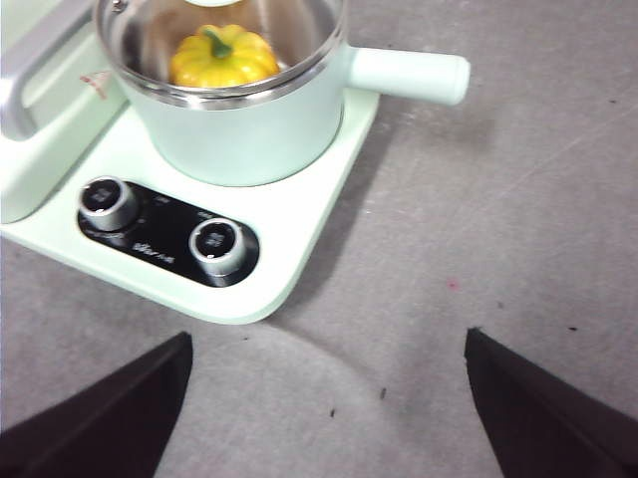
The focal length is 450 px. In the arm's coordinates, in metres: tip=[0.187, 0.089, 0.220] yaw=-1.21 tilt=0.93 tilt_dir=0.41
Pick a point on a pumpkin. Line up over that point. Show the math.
Pumpkin: at (221, 59)
Going straight down, the gripper lands at: (346, 447)
Gap right in the picture ≈ -0.081 m
Gap up in the picture ≈ 0.234 m
Picture right, in the arm's axes = (cos(yaw), sin(yaw)) = (cos(-1.21), sin(-1.21)) = (0.353, -0.936)
Picture up, in the arm's axes = (-sin(yaw), cos(yaw)) = (0.936, 0.353)
Move = gap right * picture right + gap up * picture up = -0.081 * (0.353, -0.936) + 0.234 * (0.936, 0.353) = (0.190, 0.158) m
New position = tip + move = (0.187, 0.089) + (0.190, 0.158) = (0.377, 0.247) m
Length of the move = sqrt(0.190^2 + 0.158^2) = 0.247 m
Lined up before moving (within 0.02 m)? 0.247 >= 0.02, so no
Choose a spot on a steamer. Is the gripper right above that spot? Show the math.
Steamer: at (250, 130)
Going straight down, the gripper lands at: (346, 447)
Gap right in the picture ≈ -0.053 m
Gap up in the picture ≈ 0.162 m
Picture right, in the arm's axes = (cos(yaw), sin(yaw)) = (cos(-1.21), sin(-1.21)) = (0.353, -0.936)
Picture up, in the arm's axes = (-sin(yaw), cos(yaw)) = (0.936, 0.353)
Move = gap right * picture right + gap up * picture up = -0.053 * (0.353, -0.936) + 0.162 * (0.936, 0.353) = (0.133, 0.107) m
New position = tip + move = (0.187, 0.089) + (0.133, 0.107) = (0.320, 0.196) m
Length of the move = sqrt(0.133^2 + 0.107^2) = 0.171 m
Lined up (within 0.02 m)? 0.171 >= 0.02, so no
